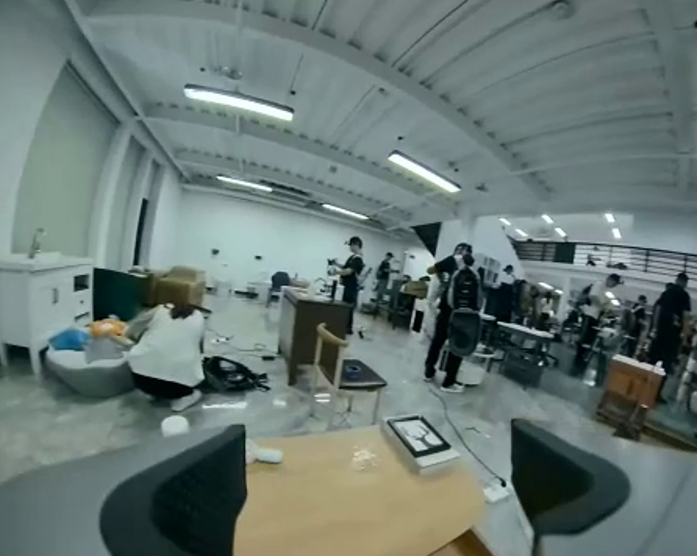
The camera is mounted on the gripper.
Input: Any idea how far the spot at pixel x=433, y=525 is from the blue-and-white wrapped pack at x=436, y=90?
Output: I can't find the blue-and-white wrapped pack in this picture.
Input: How far does the camera sit from the table at x=353, y=514?
Output: It's roughly 1.3 ft from the lens.
